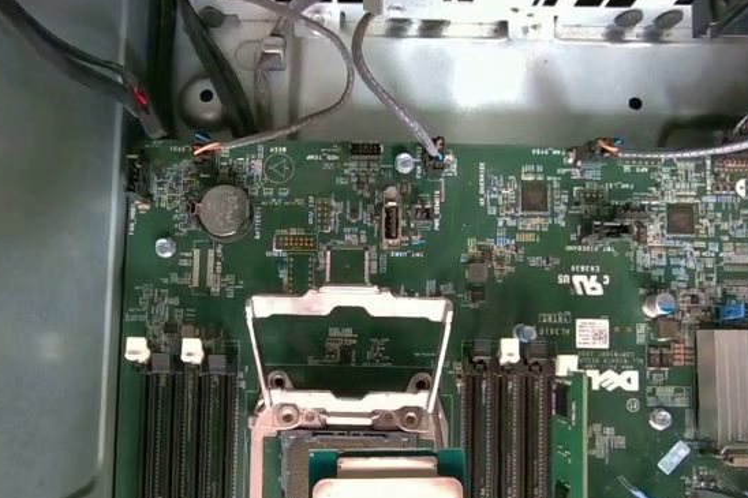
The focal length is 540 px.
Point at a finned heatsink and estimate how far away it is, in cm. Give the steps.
Position in the image: (741, 384)
Edges: (742, 330), (742, 441)
Apparent size = 441 - 330 = 111 px
Physical size ~ 4.1 cm
Distance from the camera = focal length * physical size / apparent size = 540 * 4.1 / 111 = 19.9 cm
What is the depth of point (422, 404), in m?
0.202
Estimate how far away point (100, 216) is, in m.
0.201
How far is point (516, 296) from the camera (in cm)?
21.2
